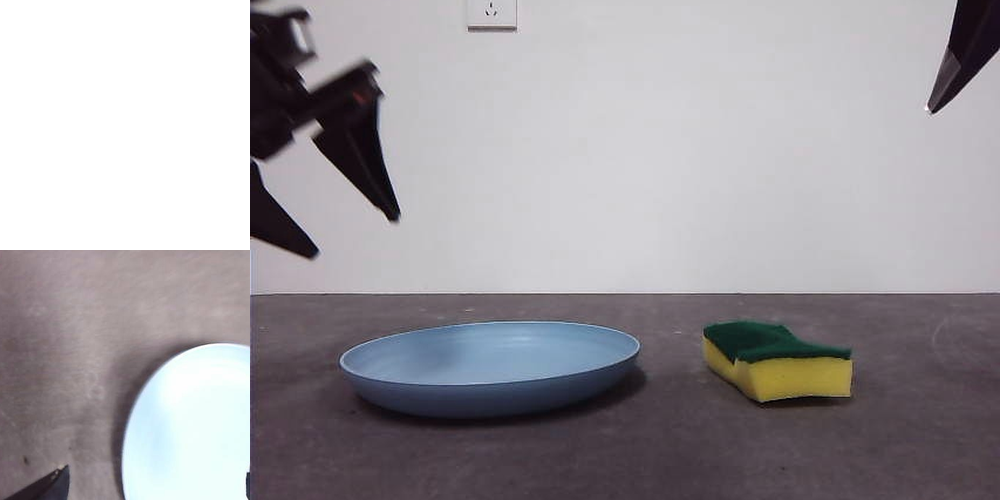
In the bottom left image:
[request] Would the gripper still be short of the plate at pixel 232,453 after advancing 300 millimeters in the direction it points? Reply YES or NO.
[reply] NO
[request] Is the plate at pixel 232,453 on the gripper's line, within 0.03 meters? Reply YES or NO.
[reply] NO
